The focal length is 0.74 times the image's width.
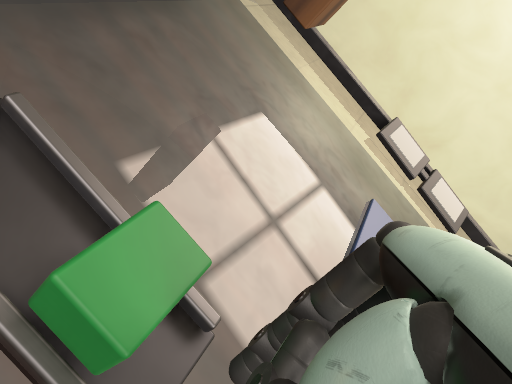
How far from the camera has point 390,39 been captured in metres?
3.23

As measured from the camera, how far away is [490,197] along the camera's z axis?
342.8cm

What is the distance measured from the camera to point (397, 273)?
3.61 inches

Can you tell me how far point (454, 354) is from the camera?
0.06 meters

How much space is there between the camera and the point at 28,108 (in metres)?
0.16

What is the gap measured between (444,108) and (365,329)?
366.0cm

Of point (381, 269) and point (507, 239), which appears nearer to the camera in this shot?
point (381, 269)

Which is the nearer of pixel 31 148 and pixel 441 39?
pixel 31 148

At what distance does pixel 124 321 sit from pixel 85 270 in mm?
18

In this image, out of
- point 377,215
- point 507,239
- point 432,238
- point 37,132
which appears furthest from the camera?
point 507,239

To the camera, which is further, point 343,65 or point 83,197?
point 343,65

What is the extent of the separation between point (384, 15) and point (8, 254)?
11.744 ft

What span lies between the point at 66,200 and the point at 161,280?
63 mm

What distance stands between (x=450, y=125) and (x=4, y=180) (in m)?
3.69

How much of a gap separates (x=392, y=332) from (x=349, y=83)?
1.850 feet

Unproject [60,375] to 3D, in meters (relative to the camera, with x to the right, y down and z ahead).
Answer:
(-0.060, 0.056, 0.116)

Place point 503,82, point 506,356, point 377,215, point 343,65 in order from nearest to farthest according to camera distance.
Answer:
point 506,356 < point 377,215 < point 343,65 < point 503,82

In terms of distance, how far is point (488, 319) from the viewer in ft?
0.20

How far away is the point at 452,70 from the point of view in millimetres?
3137

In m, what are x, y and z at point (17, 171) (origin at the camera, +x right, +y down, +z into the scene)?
(-0.094, -0.008, 0.150)

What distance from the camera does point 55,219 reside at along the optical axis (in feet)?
0.49

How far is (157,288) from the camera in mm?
121

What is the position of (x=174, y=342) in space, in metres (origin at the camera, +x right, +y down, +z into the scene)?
(-0.033, 0.062, 0.156)
